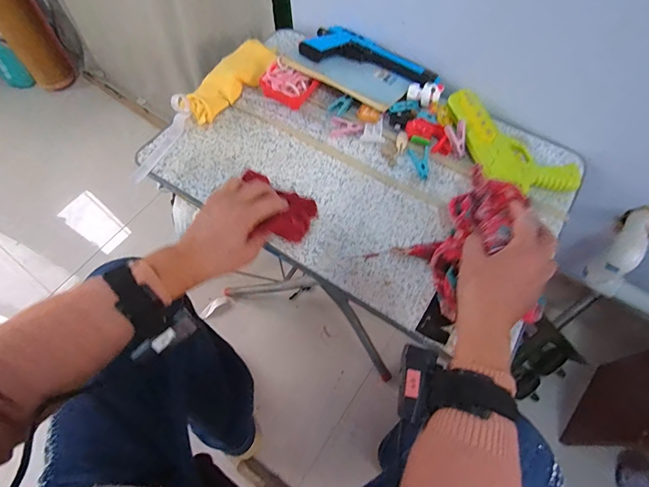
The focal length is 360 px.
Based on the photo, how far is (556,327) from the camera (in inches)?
29.45

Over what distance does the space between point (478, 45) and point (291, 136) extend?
1.756ft

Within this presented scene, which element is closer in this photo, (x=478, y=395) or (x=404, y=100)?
(x=478, y=395)

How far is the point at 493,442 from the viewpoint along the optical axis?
295 millimetres

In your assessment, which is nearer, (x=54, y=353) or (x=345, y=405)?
(x=54, y=353)

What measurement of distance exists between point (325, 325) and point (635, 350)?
640 millimetres

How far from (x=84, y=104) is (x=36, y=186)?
1.471 feet

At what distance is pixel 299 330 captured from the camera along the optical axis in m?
0.887

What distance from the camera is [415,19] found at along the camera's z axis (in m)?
0.793

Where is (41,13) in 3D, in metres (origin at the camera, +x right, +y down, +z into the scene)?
(-0.964, -0.783, 1.239)

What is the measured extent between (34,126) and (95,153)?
217 millimetres

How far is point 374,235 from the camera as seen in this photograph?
503 mm

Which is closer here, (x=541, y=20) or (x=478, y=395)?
(x=478, y=395)

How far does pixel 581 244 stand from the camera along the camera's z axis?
0.743 meters

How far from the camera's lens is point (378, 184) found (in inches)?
21.28

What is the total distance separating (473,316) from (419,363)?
0.070 meters

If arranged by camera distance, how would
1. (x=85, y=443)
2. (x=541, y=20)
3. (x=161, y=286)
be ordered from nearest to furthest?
1. (x=161, y=286)
2. (x=85, y=443)
3. (x=541, y=20)

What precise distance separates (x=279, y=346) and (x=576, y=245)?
2.265 feet

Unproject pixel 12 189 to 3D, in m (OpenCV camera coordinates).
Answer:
(-1.296, -0.222, 1.511)

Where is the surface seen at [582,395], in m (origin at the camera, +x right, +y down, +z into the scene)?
(0.550, 0.325, 0.776)

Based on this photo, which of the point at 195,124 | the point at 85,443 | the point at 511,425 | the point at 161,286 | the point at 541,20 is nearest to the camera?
the point at 511,425

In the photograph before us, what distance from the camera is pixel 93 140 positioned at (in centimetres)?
150.8

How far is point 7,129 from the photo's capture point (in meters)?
1.385
